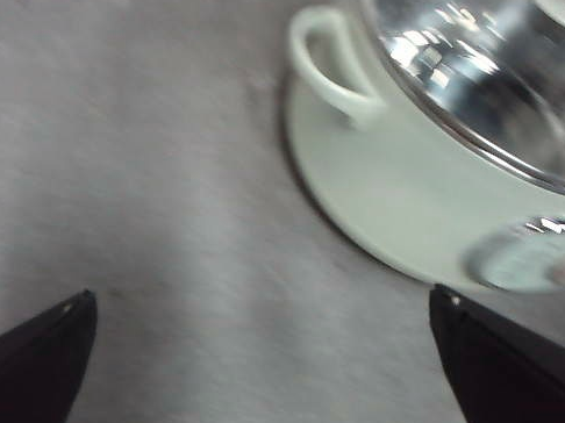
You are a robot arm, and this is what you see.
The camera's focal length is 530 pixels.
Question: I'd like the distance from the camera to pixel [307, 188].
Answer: ~39.4 cm.

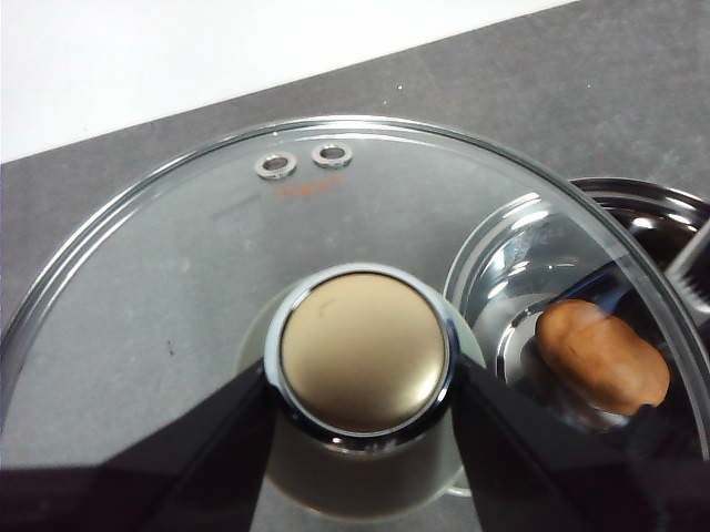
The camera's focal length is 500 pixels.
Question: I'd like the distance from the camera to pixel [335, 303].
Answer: ~10.7 cm.

